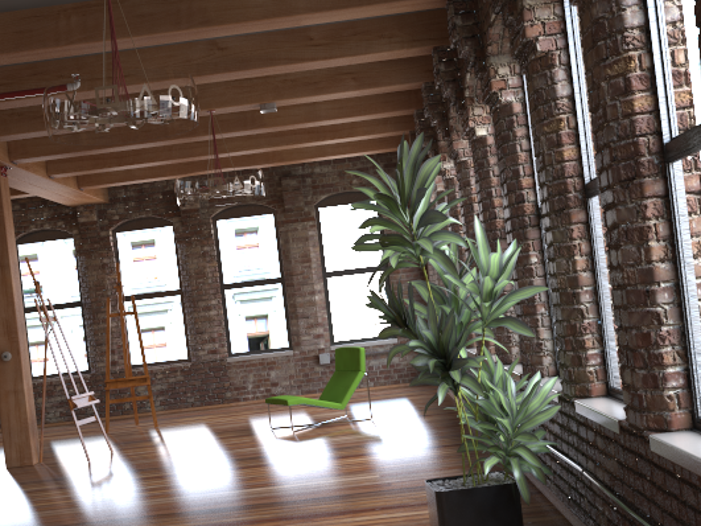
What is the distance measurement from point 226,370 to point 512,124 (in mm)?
9988

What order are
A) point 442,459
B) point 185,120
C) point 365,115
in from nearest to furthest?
point 185,120 → point 442,459 → point 365,115

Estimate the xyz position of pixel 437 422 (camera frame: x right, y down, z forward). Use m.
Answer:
(0.86, 1.58, 11.60)

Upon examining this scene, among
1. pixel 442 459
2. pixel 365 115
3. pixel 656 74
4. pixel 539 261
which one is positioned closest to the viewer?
pixel 656 74

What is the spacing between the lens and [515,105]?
7.29 m

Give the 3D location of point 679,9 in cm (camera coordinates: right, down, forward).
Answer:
(111, -86, 408)

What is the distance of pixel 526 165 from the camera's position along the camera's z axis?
7.28 meters

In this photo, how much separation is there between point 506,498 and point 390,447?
4.31 meters

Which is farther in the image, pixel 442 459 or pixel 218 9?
pixel 442 459

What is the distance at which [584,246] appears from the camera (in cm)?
579

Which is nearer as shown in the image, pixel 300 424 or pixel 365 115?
pixel 365 115

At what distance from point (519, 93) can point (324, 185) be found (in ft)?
31.0

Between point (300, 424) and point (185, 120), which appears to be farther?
point (300, 424)

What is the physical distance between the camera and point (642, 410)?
4.45m

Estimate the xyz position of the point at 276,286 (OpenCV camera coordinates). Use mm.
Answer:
(-1067, 335, 16791)

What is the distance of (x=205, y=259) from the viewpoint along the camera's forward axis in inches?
655

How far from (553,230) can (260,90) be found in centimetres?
500

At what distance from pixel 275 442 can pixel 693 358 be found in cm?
758

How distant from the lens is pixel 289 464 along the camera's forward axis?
9686mm

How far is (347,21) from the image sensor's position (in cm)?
891

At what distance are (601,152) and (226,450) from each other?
731 centimetres

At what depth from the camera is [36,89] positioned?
826 cm

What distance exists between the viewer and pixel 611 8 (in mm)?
4403
